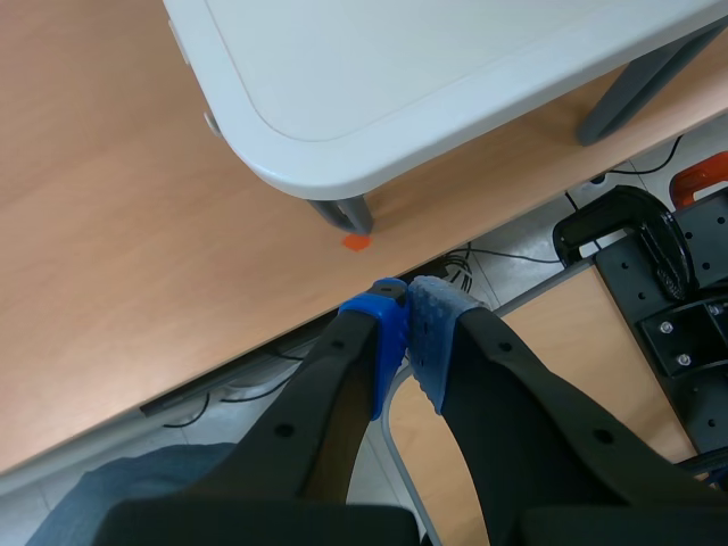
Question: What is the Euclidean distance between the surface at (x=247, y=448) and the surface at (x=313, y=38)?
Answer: 8.8 in.

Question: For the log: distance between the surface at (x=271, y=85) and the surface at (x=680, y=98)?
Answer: 15.7 in.

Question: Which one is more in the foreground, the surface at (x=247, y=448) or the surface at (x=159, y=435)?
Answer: The surface at (x=247, y=448).

